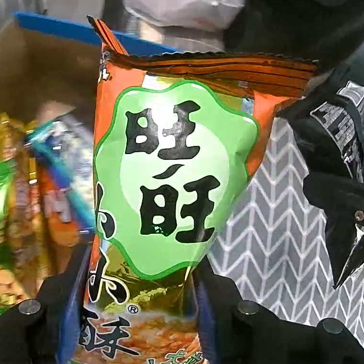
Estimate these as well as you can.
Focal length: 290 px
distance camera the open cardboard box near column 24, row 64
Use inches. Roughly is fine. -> approx. 11in
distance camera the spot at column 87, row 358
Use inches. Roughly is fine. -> approx. 4in
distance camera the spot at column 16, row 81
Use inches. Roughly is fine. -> approx. 11in
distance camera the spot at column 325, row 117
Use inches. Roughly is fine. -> approx. 5in
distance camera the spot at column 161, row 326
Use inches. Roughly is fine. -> approx. 4in
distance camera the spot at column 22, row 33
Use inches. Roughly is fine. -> approx. 10in
